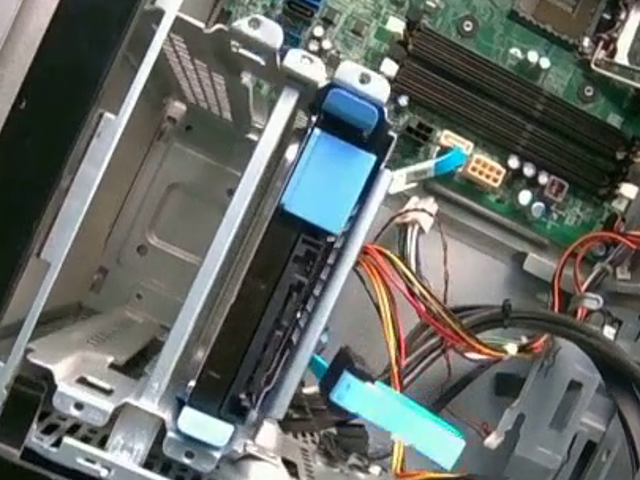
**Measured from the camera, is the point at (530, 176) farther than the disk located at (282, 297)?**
Yes

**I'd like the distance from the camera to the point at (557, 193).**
13 in

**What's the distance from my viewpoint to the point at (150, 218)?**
13 in

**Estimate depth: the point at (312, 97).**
8 in

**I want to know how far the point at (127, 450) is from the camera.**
7 in

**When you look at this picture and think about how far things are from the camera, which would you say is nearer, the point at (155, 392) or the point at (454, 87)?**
The point at (155, 392)

